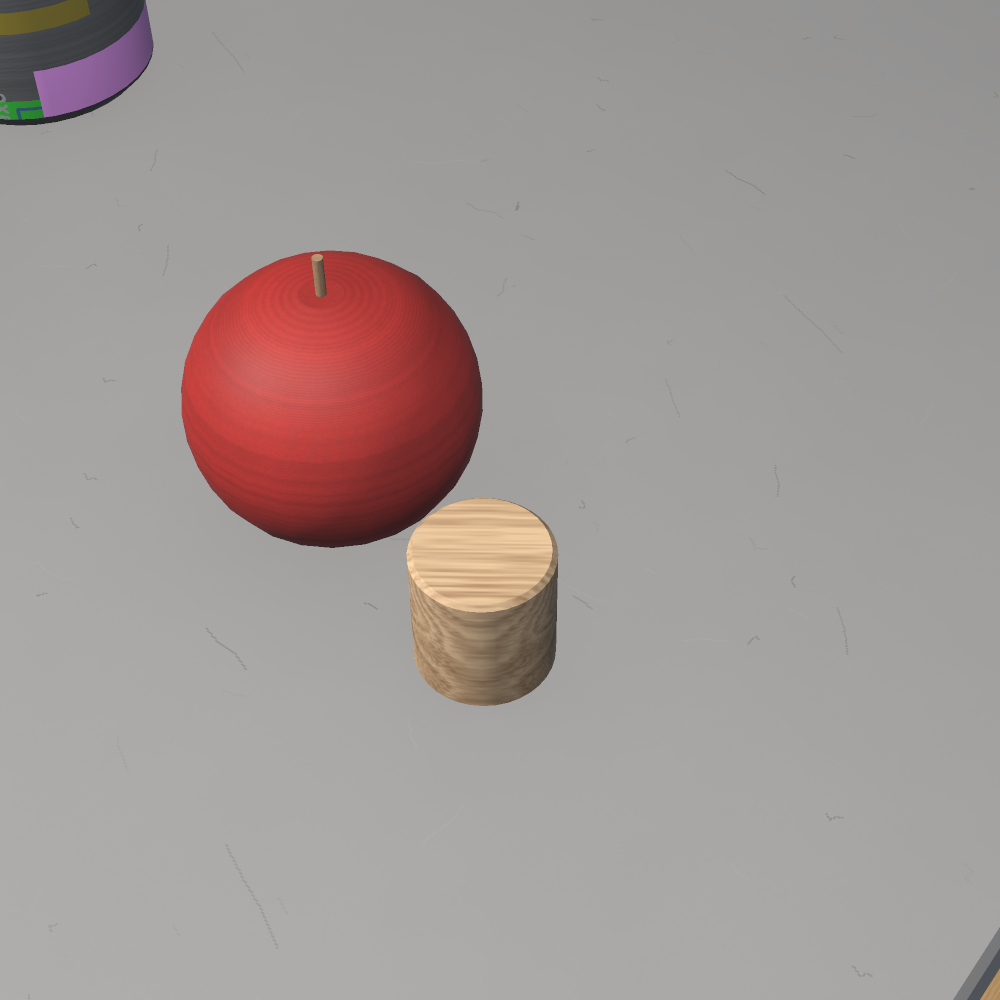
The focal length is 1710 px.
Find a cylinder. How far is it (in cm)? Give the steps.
Pixel: (483, 600)
Edges: (482, 498), (482, 705)
Span in the image = 705 - 498 = 207 px
Physical span ≈ 4.6 cm
Distance = focal length × physical span / span in the image = 1710 × 4.6 / 207 = 38.0 cm
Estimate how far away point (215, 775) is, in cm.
37.1
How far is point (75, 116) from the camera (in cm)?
53.8
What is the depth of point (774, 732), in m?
0.378
